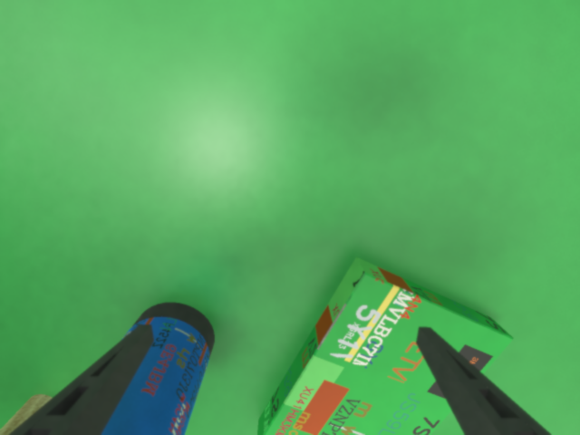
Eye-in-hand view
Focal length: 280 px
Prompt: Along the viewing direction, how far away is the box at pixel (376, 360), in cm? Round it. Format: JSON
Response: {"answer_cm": 17}

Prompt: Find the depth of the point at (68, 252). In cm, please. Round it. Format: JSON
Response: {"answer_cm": 17}

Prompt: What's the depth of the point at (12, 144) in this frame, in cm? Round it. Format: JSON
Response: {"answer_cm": 15}

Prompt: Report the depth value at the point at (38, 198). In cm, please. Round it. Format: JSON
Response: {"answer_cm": 16}

